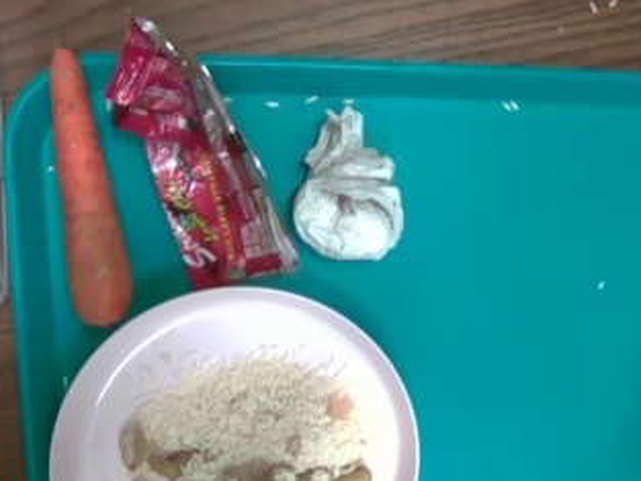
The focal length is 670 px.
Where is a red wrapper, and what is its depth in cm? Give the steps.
Pixel: (168, 105)
Edge pixels: (131, 27), (251, 276)
Span in pixels = sqrt((251 - 131)**2 + (276 - 27)**2) = 276 px
Physical span ~ 12.3 cm
Distance = focal length * physical span / span in pixels = 670 * 12.3 / 276 = 29.9 cm
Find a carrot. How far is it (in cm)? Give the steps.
Pixel: (95, 238)
Edge pixels: (75, 54), (106, 324)
Span in pixels = sqrt((106 - 75)**2 + (324 - 54)**2) = 272 px
Physical span ~ 12.5 cm
Distance = focal length * physical span / span in pixels = 670 * 12.5 / 272 = 30.8 cm
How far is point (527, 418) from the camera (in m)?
0.40
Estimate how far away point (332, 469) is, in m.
0.36
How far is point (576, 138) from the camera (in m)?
0.39
